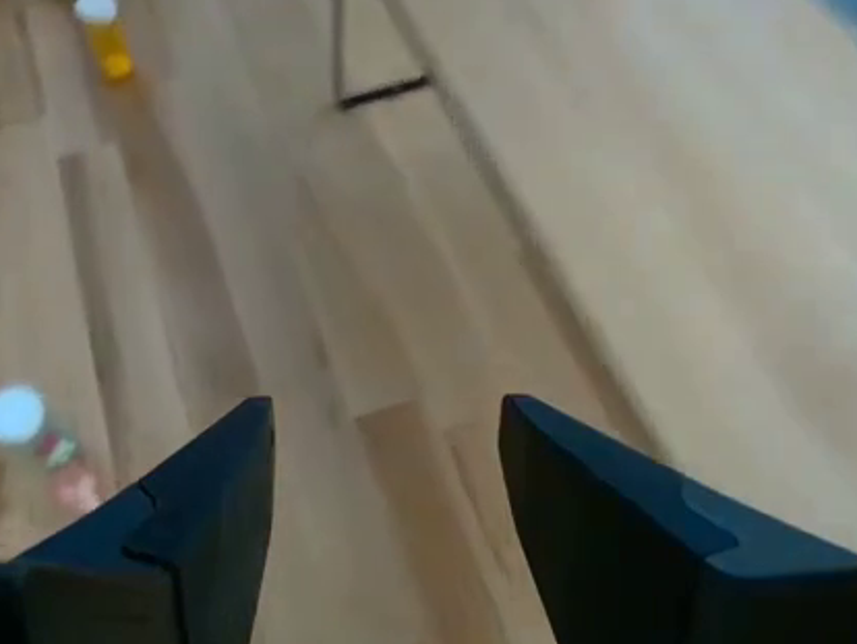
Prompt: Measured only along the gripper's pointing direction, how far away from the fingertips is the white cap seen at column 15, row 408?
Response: 7.2 in

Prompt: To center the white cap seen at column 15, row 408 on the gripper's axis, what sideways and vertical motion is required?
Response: 6.4 in to the left; 4.0 in down

